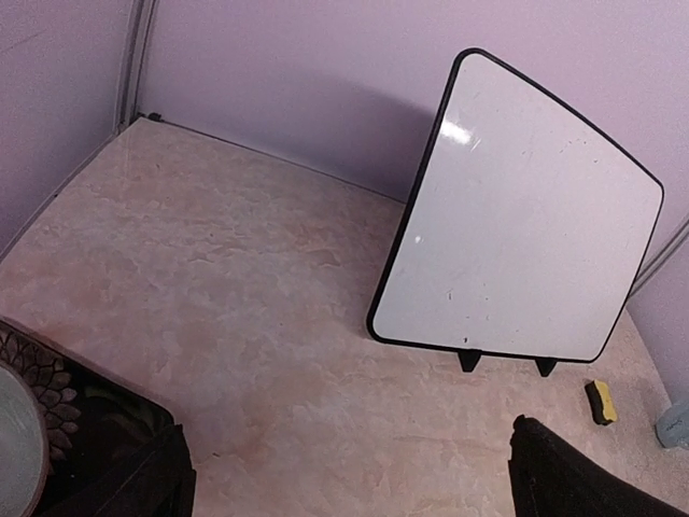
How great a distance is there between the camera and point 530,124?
1.091ft

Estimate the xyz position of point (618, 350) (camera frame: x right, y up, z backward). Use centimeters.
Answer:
(52.5, -17.5, -58.8)

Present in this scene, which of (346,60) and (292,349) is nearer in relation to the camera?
(292,349)

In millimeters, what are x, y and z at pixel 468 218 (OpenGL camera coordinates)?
(118, 40, -351)

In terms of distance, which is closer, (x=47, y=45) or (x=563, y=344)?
(x=47, y=45)

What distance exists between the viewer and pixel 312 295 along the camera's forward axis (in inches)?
15.88

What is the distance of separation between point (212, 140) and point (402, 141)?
0.301 meters

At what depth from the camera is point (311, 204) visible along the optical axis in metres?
0.523

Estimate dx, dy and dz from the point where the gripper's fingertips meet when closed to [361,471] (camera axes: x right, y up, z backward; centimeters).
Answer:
(1.1, -12.4, -18.8)

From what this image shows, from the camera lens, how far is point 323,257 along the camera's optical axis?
455mm

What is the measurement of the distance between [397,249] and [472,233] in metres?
0.079

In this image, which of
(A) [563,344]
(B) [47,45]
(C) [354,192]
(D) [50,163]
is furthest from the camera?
(C) [354,192]

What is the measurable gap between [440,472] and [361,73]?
1.713 ft

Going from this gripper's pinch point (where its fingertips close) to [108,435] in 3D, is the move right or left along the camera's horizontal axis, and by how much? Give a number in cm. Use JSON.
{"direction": "left", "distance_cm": 16.8}

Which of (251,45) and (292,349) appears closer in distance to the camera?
(292,349)

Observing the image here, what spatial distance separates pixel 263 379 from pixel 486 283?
243 millimetres

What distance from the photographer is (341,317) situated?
398 mm

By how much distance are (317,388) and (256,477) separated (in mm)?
101

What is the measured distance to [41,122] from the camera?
1.052 ft

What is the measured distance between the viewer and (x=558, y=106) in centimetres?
33.3

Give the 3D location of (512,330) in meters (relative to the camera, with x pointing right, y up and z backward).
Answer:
(0.200, -0.084, -0.420)

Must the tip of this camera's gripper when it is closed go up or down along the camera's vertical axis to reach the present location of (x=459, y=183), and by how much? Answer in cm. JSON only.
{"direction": "up", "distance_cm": 12.1}

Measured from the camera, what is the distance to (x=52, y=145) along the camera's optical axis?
36.0 centimetres

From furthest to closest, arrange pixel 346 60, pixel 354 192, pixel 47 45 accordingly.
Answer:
pixel 354 192
pixel 346 60
pixel 47 45

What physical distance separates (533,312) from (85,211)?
0.533 metres

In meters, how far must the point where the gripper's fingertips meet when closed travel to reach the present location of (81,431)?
0.228

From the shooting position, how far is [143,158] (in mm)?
453
